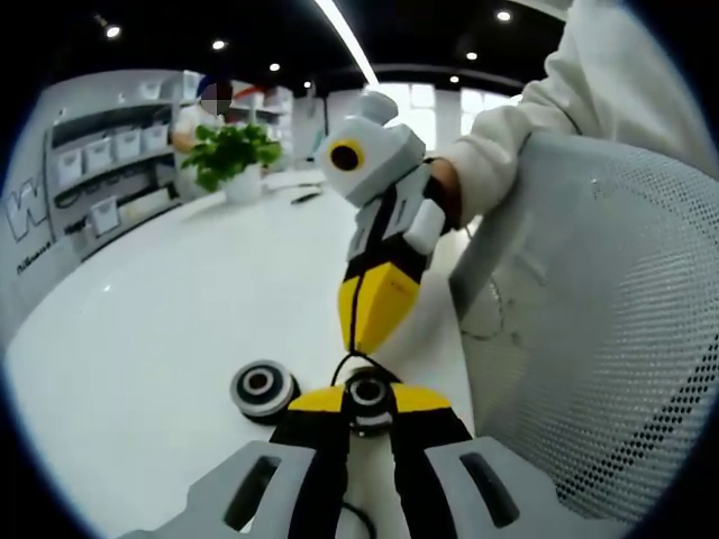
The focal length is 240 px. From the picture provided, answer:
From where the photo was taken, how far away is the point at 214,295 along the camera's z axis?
239 millimetres

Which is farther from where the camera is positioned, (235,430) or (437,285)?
(437,285)

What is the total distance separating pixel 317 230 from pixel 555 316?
37.0 centimetres

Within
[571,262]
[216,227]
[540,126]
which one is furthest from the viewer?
[216,227]

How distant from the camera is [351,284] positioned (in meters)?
0.150

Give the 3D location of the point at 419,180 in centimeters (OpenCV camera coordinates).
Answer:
(3.7, -6.5, 15.1)

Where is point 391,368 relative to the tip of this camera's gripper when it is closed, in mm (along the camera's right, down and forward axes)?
(15, 6, 43)

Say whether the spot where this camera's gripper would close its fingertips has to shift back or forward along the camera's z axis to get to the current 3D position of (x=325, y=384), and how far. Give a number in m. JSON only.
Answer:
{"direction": "forward", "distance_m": 0.032}

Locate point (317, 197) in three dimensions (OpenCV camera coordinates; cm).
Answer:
(-14.1, -23.5, 67.3)

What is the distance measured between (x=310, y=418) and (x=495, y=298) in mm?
191

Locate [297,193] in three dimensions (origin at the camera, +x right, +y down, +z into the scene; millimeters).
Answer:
(-232, -283, 763)

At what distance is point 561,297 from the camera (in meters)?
0.128

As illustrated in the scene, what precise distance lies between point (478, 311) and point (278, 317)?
19.0 centimetres

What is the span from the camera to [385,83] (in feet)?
11.829

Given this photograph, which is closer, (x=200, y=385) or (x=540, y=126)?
(x=200, y=385)

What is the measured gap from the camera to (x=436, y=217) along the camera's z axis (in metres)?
0.138

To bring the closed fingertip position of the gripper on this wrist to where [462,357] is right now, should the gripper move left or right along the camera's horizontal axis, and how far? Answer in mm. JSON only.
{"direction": "right", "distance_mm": 70}

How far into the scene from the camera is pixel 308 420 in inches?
2.88

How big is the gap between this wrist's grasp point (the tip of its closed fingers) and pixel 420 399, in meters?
0.035

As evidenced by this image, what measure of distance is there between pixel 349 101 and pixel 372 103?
4.991 meters

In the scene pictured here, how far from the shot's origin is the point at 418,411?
79 mm

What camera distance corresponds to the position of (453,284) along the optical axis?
26.4cm

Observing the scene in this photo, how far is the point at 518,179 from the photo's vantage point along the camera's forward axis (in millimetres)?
191

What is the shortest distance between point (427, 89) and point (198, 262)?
5.138 m

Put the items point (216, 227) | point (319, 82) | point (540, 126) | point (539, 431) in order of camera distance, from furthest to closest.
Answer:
1. point (319, 82)
2. point (216, 227)
3. point (540, 126)
4. point (539, 431)

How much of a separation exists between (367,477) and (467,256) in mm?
232

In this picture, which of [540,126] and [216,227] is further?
[216,227]
